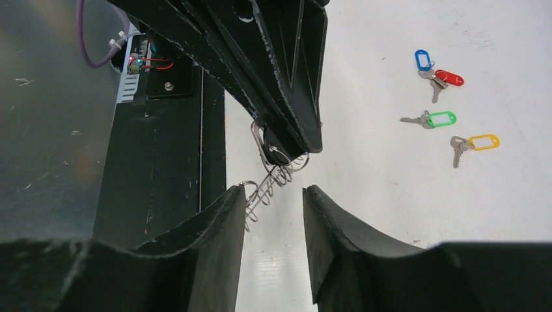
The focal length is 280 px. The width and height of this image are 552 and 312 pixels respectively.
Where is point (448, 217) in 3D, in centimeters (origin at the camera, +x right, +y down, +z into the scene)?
(22.7, 7.8, 36.8)

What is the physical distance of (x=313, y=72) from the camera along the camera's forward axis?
158mm

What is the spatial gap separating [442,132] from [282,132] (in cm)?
37.4

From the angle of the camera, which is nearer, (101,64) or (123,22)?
(101,64)

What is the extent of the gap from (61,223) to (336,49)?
0.491 metres

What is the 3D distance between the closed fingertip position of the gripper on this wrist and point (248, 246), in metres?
0.219

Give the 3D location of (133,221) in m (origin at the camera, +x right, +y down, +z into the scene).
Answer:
(-0.182, 0.081, 0.356)

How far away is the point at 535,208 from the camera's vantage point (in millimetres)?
376

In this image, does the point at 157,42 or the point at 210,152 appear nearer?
the point at 210,152

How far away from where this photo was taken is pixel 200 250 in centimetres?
6.8

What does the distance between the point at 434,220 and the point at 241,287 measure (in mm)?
260

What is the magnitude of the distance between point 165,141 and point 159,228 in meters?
0.126

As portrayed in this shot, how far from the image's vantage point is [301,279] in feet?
1.085

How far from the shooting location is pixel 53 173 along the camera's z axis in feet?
1.260

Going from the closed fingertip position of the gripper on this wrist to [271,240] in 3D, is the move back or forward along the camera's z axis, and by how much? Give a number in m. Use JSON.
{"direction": "forward", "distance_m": 0.200}

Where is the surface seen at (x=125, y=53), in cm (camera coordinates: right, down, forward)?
(-26.0, -18.1, 48.0)

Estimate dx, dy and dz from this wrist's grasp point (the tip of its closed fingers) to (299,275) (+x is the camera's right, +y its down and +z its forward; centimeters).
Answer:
(2.8, 12.1, 18.3)

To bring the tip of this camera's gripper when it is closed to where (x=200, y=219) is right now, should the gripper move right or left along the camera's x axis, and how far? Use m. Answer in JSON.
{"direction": "left", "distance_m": 0.025}

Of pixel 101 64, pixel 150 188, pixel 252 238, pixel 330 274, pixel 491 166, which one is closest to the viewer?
pixel 330 274

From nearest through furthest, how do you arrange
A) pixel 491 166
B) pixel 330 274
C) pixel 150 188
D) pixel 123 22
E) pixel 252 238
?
1. pixel 330 274
2. pixel 252 238
3. pixel 150 188
4. pixel 491 166
5. pixel 123 22

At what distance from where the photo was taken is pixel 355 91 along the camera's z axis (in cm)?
45.4

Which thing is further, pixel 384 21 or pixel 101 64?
pixel 384 21

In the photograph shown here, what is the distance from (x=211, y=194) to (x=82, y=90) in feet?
0.929

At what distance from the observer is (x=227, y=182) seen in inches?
15.07

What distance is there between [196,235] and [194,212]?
0.973 ft

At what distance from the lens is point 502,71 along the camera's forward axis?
48.2cm

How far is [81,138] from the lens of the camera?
0.408 meters
